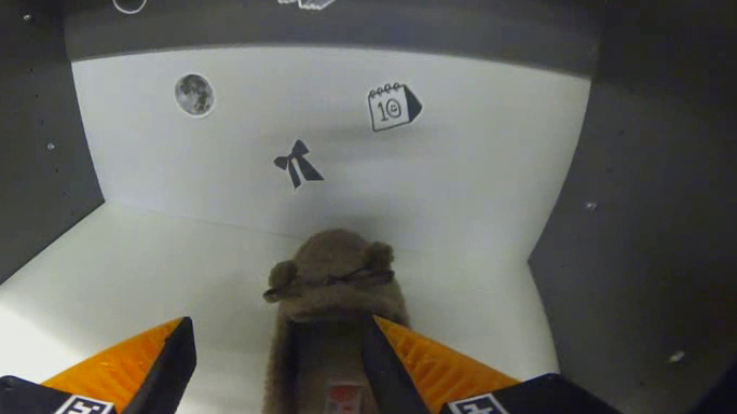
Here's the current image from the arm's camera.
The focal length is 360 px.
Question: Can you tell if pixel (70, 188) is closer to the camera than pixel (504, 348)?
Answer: no

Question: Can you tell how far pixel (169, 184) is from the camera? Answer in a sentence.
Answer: In camera coordinates, pixel (169, 184) has a depth of 0.312 m.

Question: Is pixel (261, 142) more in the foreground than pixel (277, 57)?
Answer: no

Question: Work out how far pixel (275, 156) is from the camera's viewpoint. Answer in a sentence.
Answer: The estimated depth of pixel (275, 156) from the camera is 0.286 m.

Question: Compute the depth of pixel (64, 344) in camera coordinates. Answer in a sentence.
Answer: From the look of it, pixel (64, 344) is 0.164 m from the camera.

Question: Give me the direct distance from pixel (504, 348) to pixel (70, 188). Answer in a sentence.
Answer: The distance of pixel (504, 348) from pixel (70, 188) is about 0.464 m.

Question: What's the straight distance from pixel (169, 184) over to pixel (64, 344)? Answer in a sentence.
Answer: In the real scene, pixel (169, 184) and pixel (64, 344) are separated by 0.214 m, point to point.

